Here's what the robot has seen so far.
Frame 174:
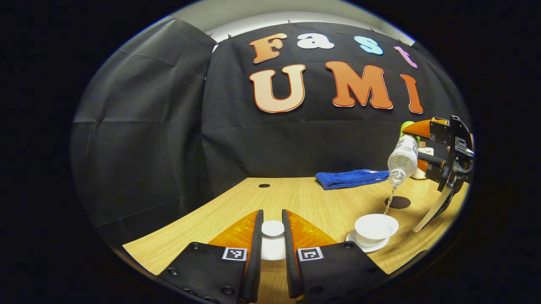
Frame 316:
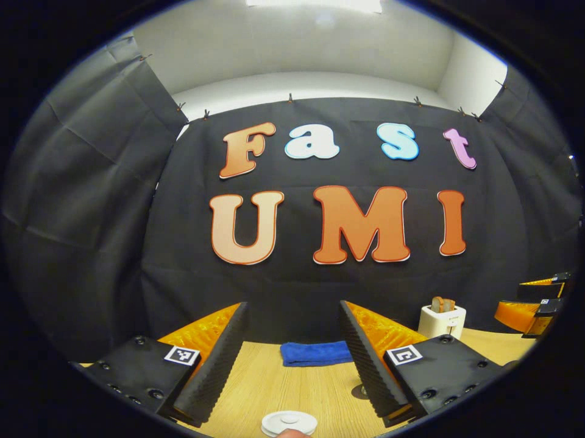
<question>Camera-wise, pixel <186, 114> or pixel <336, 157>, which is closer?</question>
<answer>Pixel <336, 157></answer>
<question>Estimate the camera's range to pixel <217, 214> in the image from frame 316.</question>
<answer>75 centimeters</answer>
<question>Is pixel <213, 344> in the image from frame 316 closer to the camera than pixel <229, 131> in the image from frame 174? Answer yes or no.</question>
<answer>Yes</answer>
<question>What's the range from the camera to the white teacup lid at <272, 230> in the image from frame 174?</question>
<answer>10 centimeters</answer>
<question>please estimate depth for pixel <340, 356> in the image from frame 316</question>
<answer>47 centimeters</answer>
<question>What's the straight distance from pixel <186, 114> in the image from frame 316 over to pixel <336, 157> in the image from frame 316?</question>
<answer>108 centimeters</answer>
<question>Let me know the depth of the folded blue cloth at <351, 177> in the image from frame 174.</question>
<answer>52 centimeters</answer>
